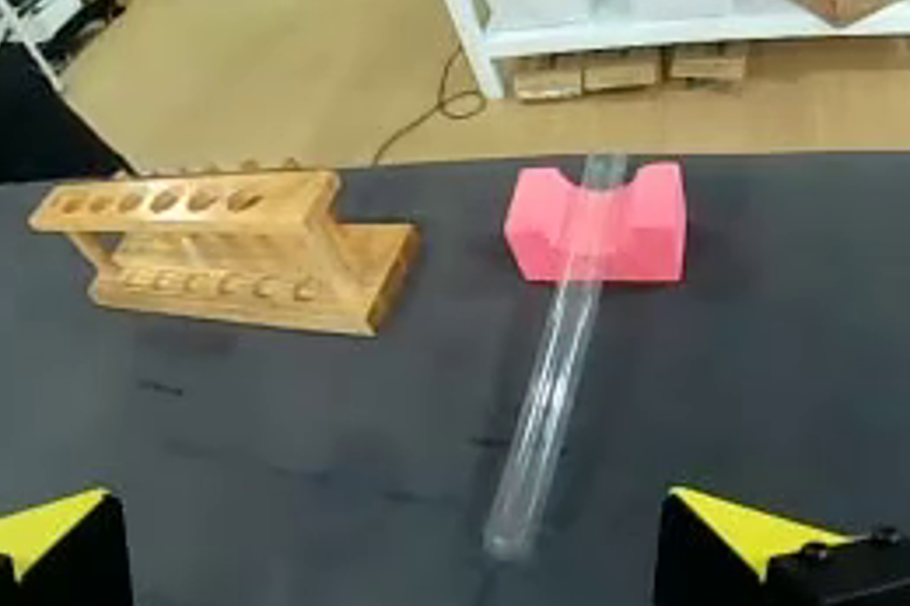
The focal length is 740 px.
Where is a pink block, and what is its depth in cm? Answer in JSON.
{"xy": [645, 239], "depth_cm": 32.3}
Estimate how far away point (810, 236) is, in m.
0.32
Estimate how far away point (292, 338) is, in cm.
40.4
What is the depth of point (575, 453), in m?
0.29
